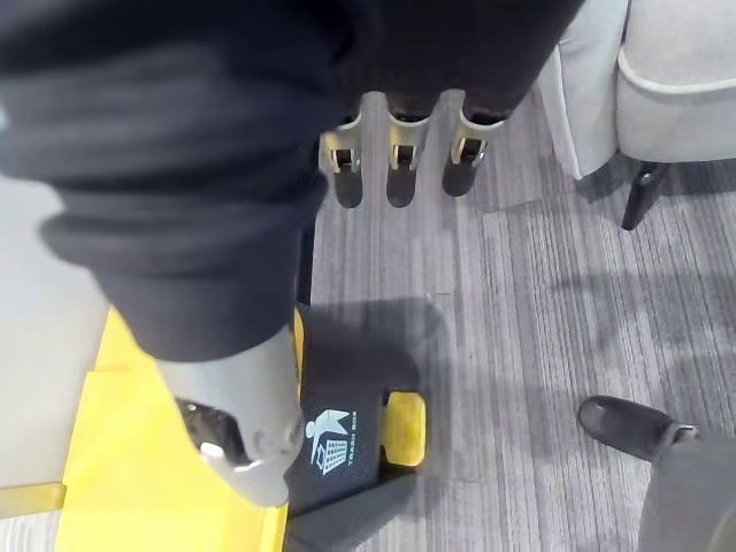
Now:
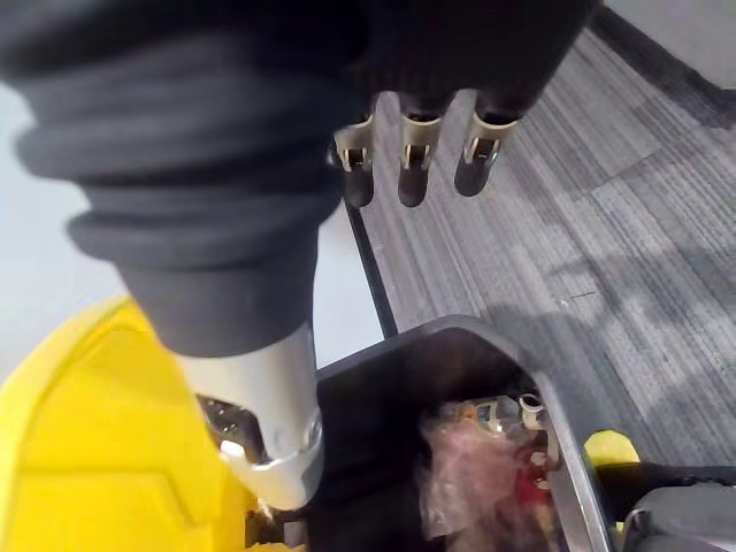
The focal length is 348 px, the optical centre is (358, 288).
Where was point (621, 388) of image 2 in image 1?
[436, 368]
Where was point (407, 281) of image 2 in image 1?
[333, 239]
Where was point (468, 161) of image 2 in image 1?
on the gripper
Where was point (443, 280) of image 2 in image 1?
[358, 248]
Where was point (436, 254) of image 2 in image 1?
[361, 225]
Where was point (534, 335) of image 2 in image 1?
[400, 313]
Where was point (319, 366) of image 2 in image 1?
hidden
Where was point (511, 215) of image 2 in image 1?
[423, 213]
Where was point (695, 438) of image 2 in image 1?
[463, 414]
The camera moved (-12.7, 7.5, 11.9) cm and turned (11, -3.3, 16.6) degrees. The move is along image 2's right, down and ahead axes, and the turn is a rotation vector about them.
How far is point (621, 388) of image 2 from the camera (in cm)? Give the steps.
In image 1: (436, 368)
Lens distortion: small
Without the rotation = (436, 368) rotated by (-11, 3.3, -16.6) degrees = (494, 412)
Disparity in x = 494 − 621 = -127 px
Pixels from centre = 494 − 358 = 136 px
Depth = (focal length × move right − pixels from centre × move ahead) / disparity = (348 × (-12.7) − 136 × 11.9) / (-127) = (-4419.6 − 1618.4) / (-127) = -6038 / (-127) = 47.5 cm
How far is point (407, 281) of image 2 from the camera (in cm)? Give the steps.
In image 1: (333, 239)
Lens distortion: small
Without the rotation = (333, 239) rotated by (-11, 3.3, -16.6) degrees = (350, 311)
Disparity in x = 350 − 407 = -57 px
Pixels from centre = 350 − 358 = -8 px
Depth = (focal length × move right − pixels from centre × move ahead) / disparity = (348 × (-12.7) − (-8) × 11.9) / (-57) = (-4419.6 − (-95.2)) / (-57) = -4324.4 / (-57) = 75.9 cm
